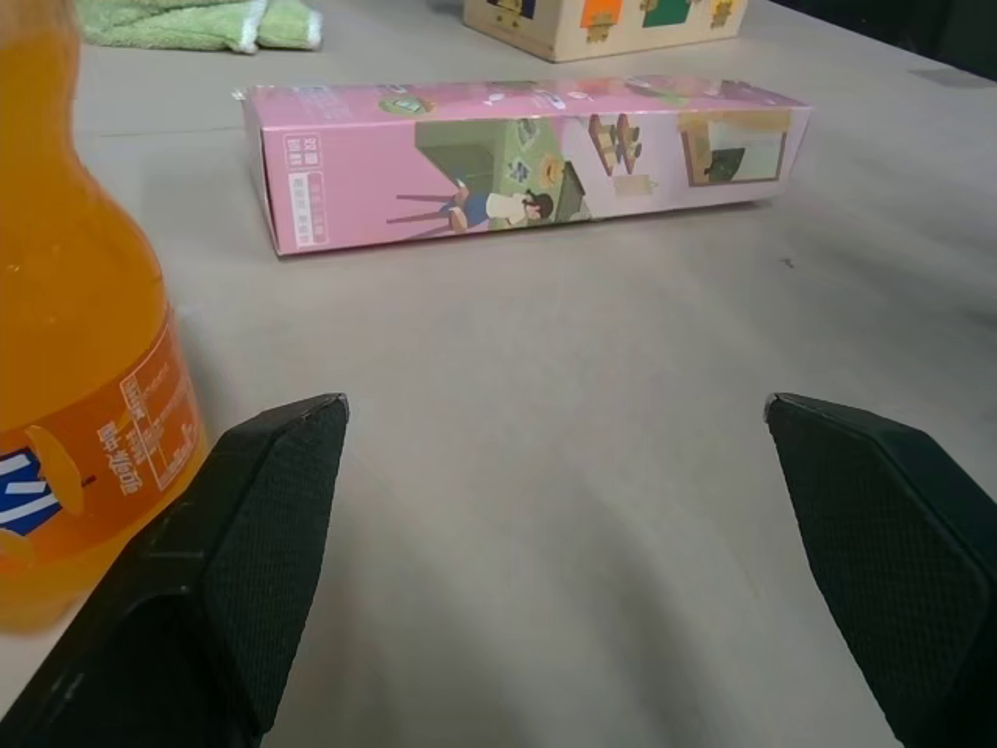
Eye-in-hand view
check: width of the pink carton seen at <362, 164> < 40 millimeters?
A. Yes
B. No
B
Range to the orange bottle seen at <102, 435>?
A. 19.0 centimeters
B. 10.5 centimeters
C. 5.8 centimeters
B
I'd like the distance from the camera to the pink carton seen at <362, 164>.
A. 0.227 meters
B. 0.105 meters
A
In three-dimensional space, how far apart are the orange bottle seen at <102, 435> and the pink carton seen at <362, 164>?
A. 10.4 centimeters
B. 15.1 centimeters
B
